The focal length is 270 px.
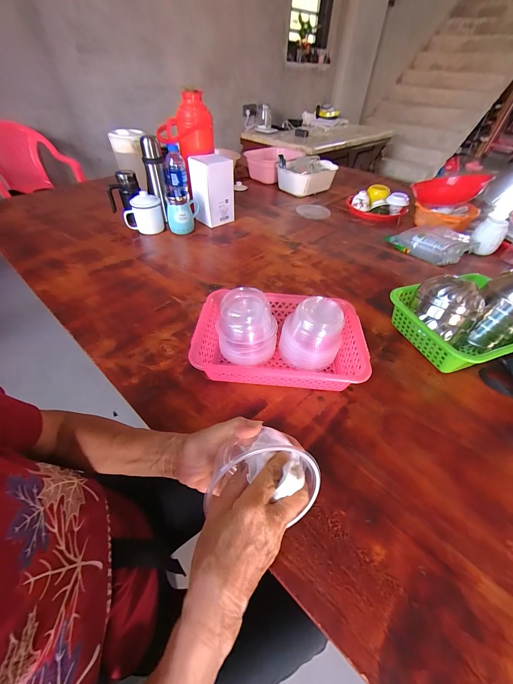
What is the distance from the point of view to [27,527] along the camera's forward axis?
21.8 centimetres

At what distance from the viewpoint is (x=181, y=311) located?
0.641 m

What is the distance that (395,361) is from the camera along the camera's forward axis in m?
0.556

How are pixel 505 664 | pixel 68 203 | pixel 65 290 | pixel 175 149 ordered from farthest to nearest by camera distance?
1. pixel 68 203
2. pixel 175 149
3. pixel 65 290
4. pixel 505 664

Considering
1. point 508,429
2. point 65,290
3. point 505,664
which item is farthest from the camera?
point 65,290

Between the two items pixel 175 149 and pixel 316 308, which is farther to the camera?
pixel 175 149

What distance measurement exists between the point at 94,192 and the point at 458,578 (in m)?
1.582

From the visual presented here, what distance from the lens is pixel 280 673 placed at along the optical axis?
0.344 m

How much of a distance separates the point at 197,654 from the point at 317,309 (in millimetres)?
433

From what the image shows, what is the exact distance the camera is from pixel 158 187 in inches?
34.94

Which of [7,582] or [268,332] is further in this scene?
[268,332]

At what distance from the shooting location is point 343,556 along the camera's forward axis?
1.085 feet

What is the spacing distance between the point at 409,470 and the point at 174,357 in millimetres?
451

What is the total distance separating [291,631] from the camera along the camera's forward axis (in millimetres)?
365

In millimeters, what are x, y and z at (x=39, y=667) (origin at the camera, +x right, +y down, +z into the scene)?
(-150, 224, 183)

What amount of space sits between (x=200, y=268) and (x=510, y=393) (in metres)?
0.777

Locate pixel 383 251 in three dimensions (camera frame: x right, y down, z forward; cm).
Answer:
(42.6, -30.6, 89.6)

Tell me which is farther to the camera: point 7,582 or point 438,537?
point 438,537

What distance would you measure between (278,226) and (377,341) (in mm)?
633

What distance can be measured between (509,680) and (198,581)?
345 millimetres

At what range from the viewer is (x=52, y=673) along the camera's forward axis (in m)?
0.194

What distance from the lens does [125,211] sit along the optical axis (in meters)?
0.882

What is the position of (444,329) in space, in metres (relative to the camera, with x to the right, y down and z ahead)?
(0.373, -0.025, 0.527)
